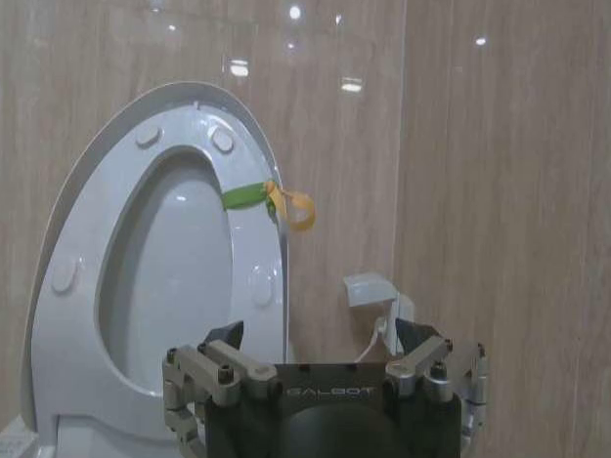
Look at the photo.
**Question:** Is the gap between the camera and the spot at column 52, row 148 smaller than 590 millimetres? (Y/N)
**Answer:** N

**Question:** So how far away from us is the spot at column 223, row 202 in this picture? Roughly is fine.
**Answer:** 521 millimetres

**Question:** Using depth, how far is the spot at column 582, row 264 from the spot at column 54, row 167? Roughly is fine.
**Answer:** 1030 millimetres

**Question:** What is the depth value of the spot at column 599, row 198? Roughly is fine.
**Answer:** 310 millimetres

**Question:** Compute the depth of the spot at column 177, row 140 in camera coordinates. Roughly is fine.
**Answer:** 558 millimetres

